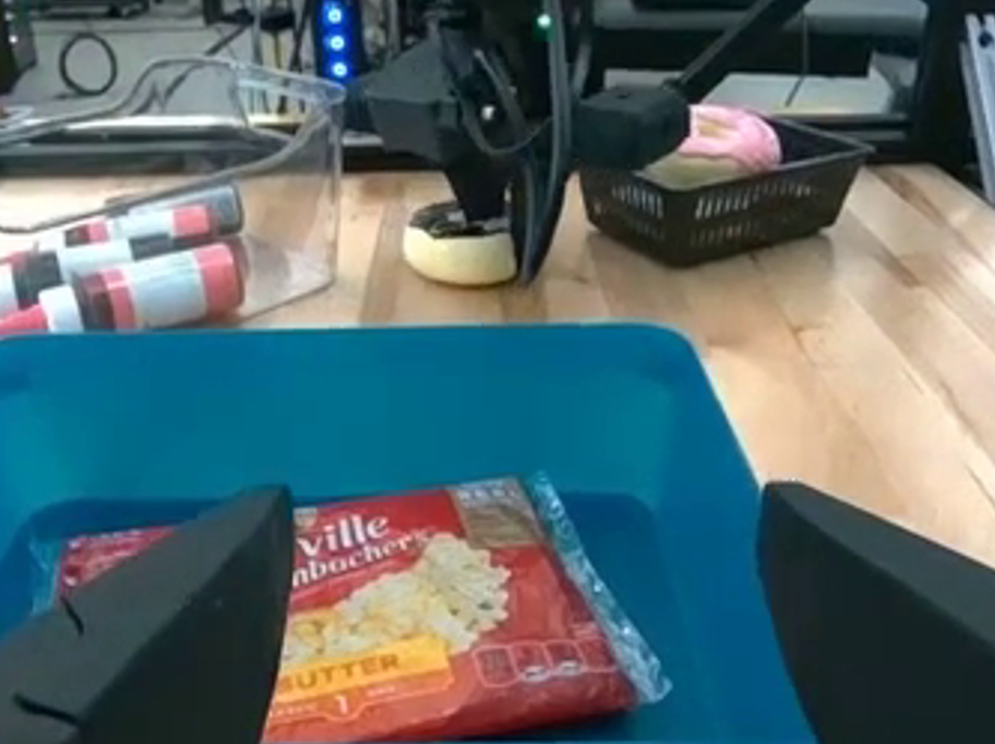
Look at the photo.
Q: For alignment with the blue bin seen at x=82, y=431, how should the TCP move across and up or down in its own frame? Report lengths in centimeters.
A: Left: 14.5 centimetres; down: 9.5 centimetres.
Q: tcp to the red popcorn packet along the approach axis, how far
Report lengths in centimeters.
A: Approximately 13.7 centimetres.
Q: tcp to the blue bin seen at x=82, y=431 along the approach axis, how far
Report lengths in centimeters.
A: Approximately 22.7 centimetres.
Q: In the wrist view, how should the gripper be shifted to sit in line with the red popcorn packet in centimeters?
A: Left: 0.7 centimetres; down: 11.7 centimetres.
